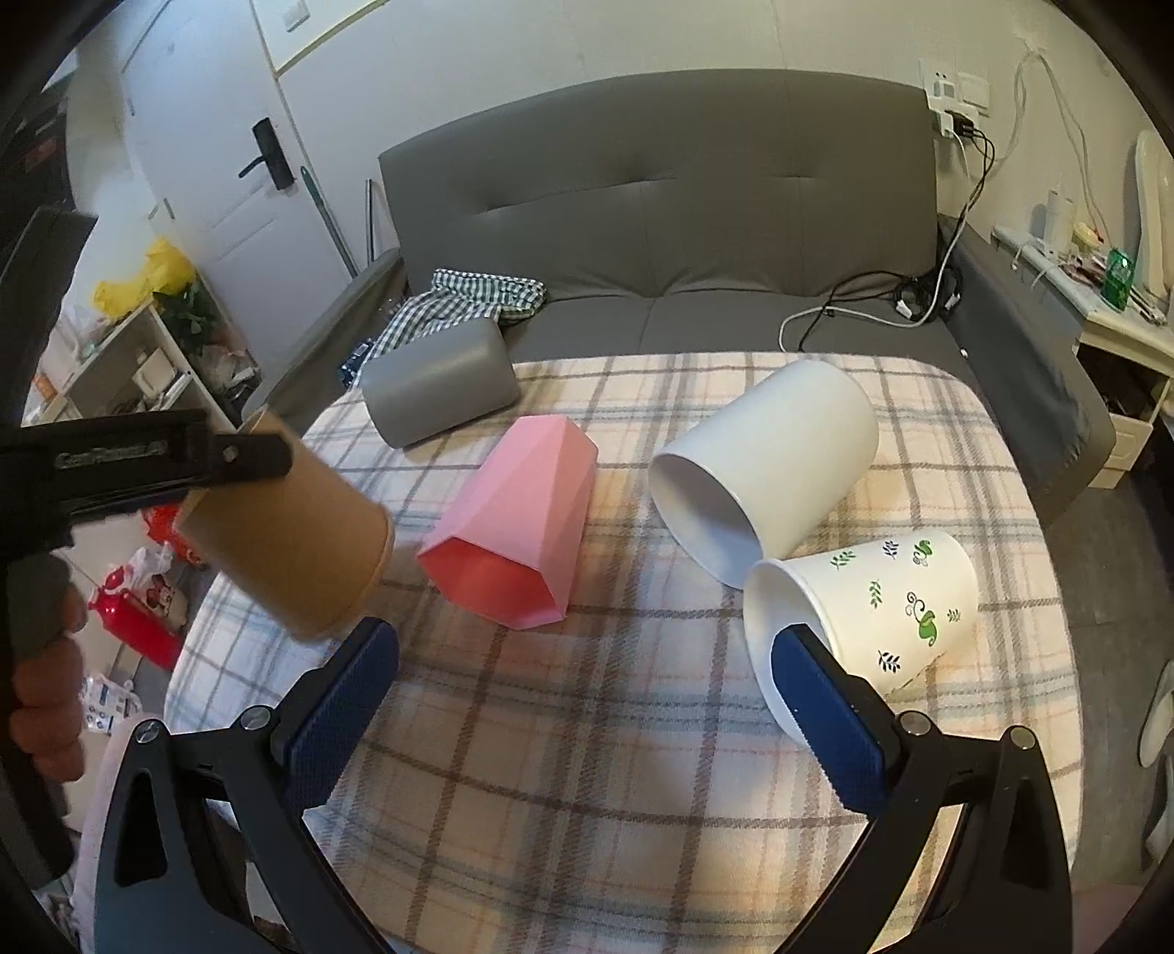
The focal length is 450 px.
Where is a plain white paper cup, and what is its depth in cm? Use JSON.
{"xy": [739, 488], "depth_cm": 15.4}
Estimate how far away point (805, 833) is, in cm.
12.0
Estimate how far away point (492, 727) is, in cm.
17.9
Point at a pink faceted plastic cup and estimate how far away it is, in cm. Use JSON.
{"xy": [515, 538], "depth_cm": 17.2}
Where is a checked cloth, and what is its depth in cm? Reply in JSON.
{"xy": [588, 783], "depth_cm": 15.6}
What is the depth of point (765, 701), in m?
0.161
